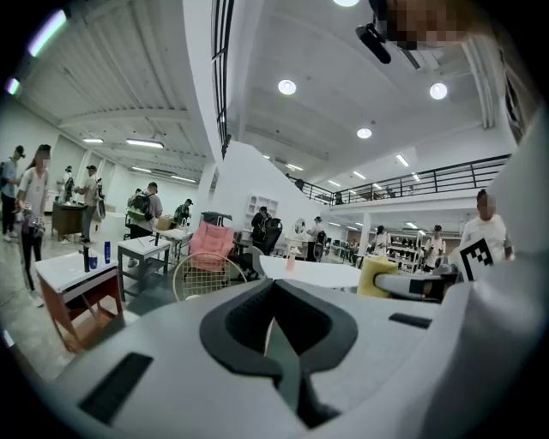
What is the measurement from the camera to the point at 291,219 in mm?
4624

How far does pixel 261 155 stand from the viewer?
4454 millimetres

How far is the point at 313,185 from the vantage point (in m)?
6.878

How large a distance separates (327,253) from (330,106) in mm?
7594

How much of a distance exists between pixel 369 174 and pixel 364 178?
794 mm

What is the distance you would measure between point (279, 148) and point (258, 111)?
2.879m

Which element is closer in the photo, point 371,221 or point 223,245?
point 223,245

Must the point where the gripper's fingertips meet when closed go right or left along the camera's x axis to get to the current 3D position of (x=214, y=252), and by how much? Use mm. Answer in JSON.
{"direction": "left", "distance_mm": 980}

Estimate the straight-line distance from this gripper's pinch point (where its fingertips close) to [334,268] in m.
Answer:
1.488

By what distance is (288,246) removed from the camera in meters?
4.326

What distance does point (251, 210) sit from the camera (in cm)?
414.5

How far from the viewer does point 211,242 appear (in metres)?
2.142

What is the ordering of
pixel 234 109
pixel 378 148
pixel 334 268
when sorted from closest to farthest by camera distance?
pixel 334 268, pixel 234 109, pixel 378 148

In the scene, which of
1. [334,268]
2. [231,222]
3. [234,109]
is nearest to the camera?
[334,268]

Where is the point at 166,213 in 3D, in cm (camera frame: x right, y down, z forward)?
(-501.7, -10.0, 510.6)

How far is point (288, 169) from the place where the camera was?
358.39 inches

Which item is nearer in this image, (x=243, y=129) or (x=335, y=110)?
(x=335, y=110)

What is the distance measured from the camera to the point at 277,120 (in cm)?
556.7

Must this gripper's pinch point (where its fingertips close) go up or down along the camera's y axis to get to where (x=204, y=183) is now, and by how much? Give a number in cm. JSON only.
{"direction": "up", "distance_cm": 90.8}

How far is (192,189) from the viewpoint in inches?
217.61

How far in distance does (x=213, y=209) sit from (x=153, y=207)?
1.943m

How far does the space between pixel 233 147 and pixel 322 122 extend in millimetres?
4272

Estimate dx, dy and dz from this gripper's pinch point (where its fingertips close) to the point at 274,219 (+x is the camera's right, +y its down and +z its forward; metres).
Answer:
(0.009, 0.002, 1.735)

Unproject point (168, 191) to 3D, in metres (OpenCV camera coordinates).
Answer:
(-4.979, -1.169, 5.128)

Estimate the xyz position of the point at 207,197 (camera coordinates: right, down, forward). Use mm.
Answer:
(-1708, -481, 3129)

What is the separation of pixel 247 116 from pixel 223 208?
198.66 inches

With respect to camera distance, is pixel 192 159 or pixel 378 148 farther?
pixel 378 148
